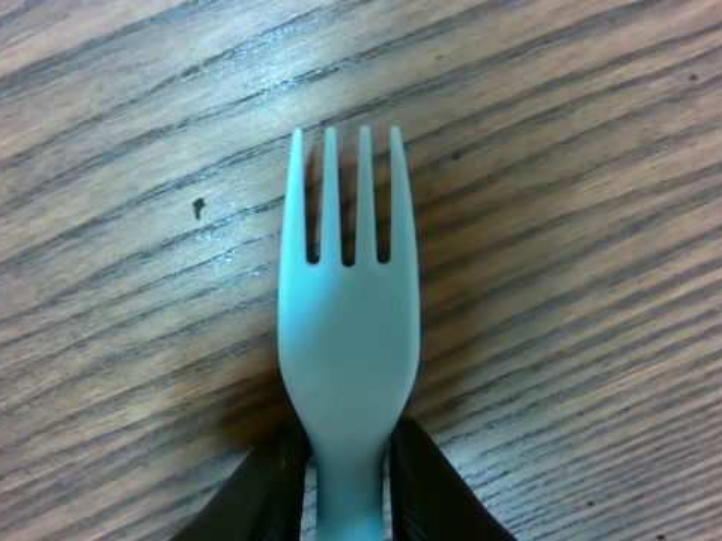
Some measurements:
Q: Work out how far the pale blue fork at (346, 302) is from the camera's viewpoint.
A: 84 millimeters
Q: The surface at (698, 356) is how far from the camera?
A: 97 millimeters
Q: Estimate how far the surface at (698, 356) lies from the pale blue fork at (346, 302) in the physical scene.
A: 70 millimeters
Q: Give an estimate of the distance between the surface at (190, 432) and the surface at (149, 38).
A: 73 millimeters
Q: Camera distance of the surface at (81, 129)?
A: 83 millimeters
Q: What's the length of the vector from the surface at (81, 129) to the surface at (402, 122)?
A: 56 millimeters
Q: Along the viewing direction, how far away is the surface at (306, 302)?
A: 84 millimeters
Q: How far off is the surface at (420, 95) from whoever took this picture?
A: 85 millimeters
